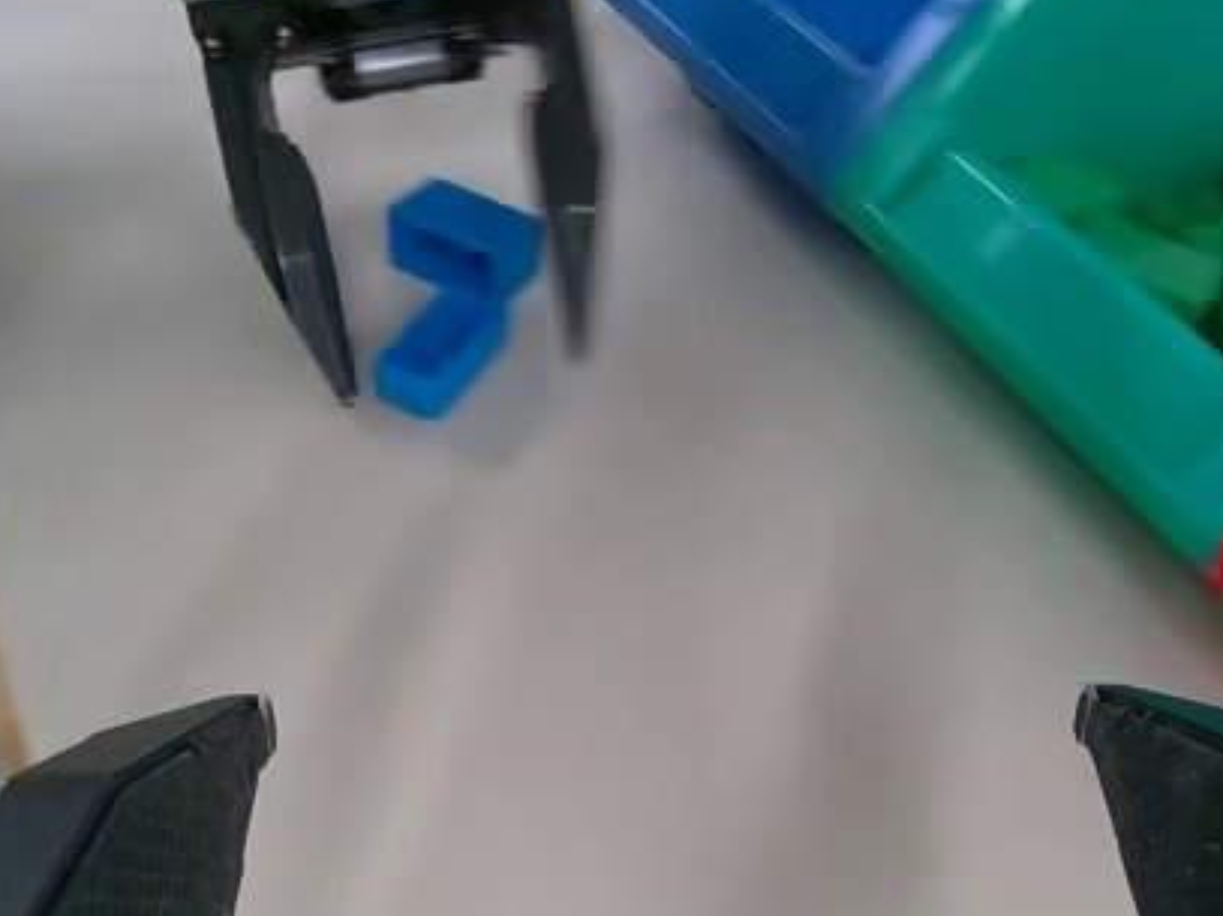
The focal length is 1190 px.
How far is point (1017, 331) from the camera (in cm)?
23.7
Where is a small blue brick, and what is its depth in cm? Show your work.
Location: (458, 238)
Edges: (388, 211), (532, 270)
Size in the image = sqrt((532 - 388)^2 + (270 - 211)^2) = 156 px
Actual size ≈ 3.6 cm
Distance = focal length * actual size / size in the image = 1190 * 3.6 / 156 = 27.5 cm
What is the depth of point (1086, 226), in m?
0.258
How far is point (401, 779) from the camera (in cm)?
20.0
